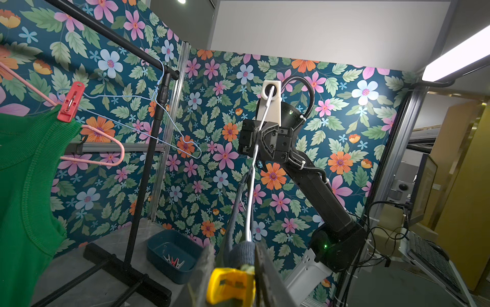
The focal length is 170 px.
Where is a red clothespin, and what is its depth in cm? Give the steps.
Location: (70, 102)
Edges: (63, 122), (80, 82)
Span in the image = √((80 − 63)² + (122 − 82)²) = 43 px
Actual span ≈ 5.7 cm
Distance = focal length × actual span / span in the image = 170 × 5.7 / 43 = 22.5 cm
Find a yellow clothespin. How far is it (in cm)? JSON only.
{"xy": [231, 285], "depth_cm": 7.5}
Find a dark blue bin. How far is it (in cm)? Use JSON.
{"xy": [172, 252], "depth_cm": 79.8}
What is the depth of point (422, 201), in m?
0.545
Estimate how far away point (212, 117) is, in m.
0.889
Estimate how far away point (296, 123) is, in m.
0.399
